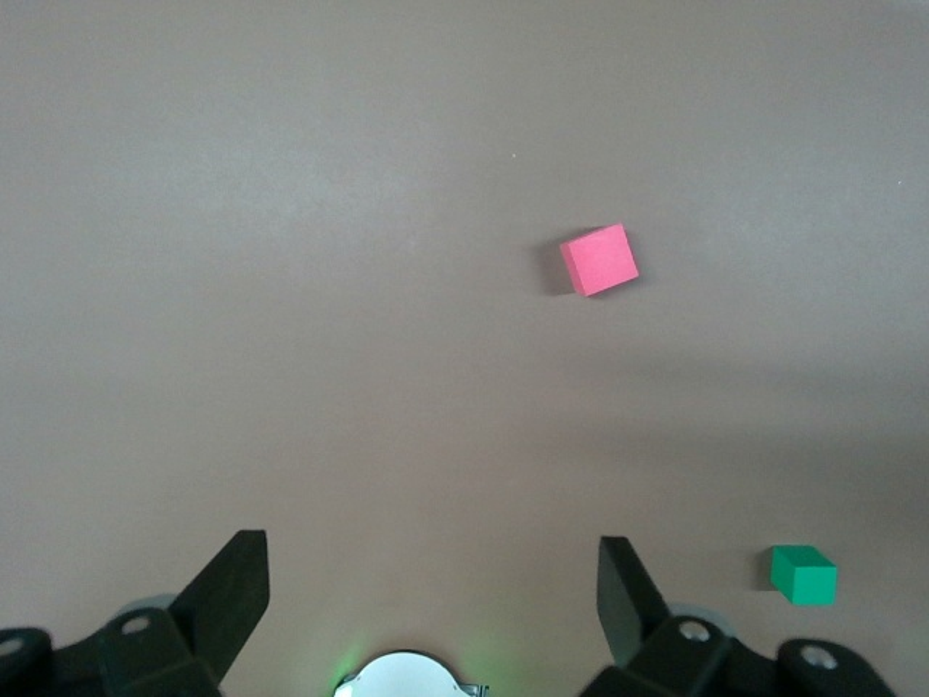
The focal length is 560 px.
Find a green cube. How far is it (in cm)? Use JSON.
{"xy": [804, 574], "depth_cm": 65.8}
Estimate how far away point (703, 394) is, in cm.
67.2
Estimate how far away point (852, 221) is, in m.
0.635
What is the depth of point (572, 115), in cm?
62.0
